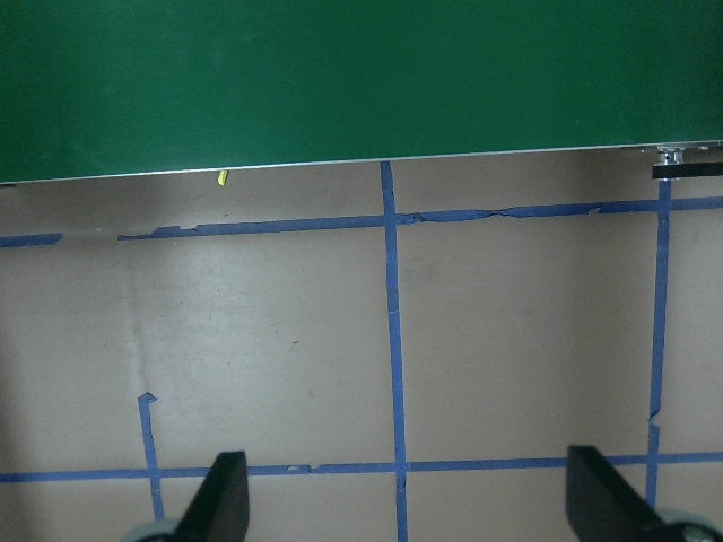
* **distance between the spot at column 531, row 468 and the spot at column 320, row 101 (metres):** 0.390
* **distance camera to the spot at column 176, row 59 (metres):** 0.380
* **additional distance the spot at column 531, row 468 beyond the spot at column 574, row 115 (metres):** 0.129
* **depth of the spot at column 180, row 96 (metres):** 0.386
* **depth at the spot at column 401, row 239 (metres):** 0.470
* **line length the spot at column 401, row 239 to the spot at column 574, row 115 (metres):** 0.173
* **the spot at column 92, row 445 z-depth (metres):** 0.520
